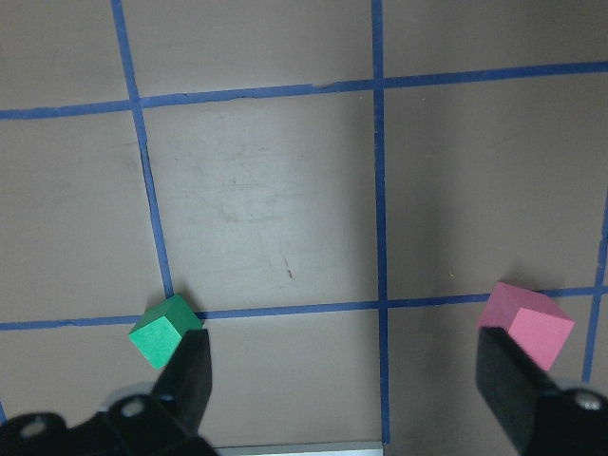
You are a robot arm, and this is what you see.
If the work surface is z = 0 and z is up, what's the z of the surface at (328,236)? about 0.0 cm
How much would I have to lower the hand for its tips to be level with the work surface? about 30.6 cm
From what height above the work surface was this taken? about 44.6 cm
